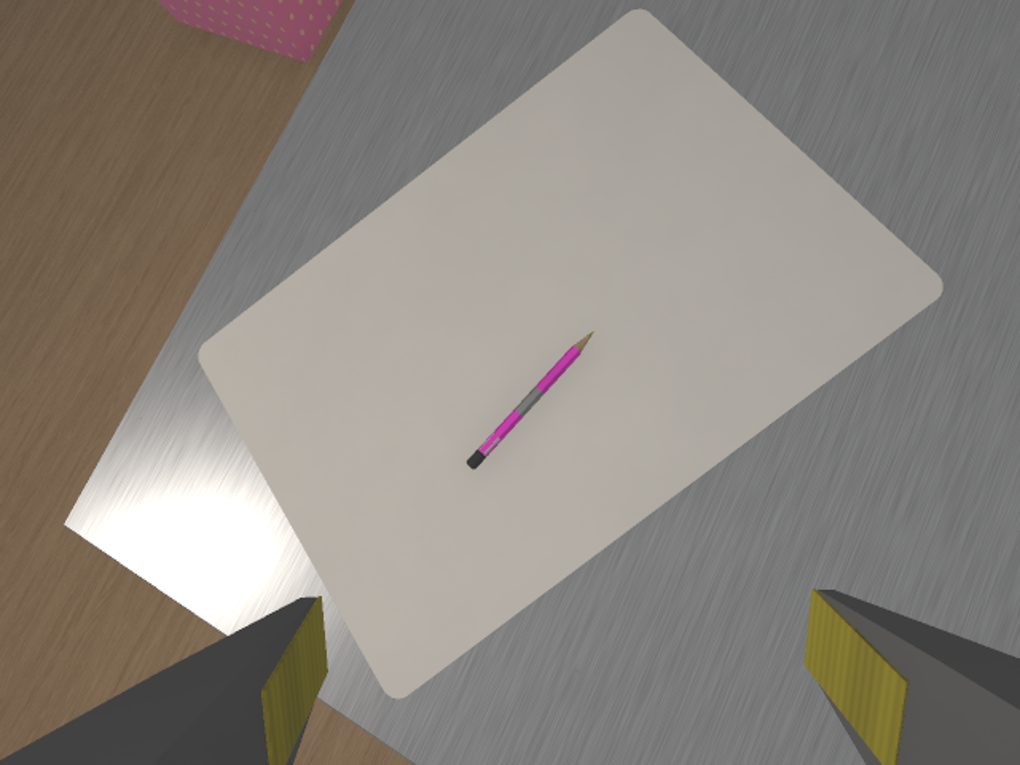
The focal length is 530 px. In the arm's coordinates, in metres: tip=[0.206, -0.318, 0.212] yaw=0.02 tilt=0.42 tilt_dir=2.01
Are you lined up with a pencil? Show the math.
Pencil: at (526, 404)
Going straight down, the gripper lands at: (595, 527)
Error right in the image ≈ -0.040 m
Error up in the image ≈ 0.078 m
Image right, in the arm's axes = (cos(yaw), sin(yaw)) = (cos(0.02), sin(0.02)) = (1.000, 0.020)
Image up, in the arm's axes = (-sin(yaw), cos(yaw)) = (-0.020, 1.000)
Move = error right × image right + error up × image up = -0.040 × (1.000, 0.020) + 0.078 × (-0.020, 1.000) = (-0.042, 0.077) m
New position = tip + move = (0.206, -0.318) + (-0.042, 0.077) = (0.164, -0.241) m
Length of the move = √((-0.042)² + 0.077²) = 0.088 m
Lined up (within 0.02 m)? 0.088 ≥ 0.02, so no
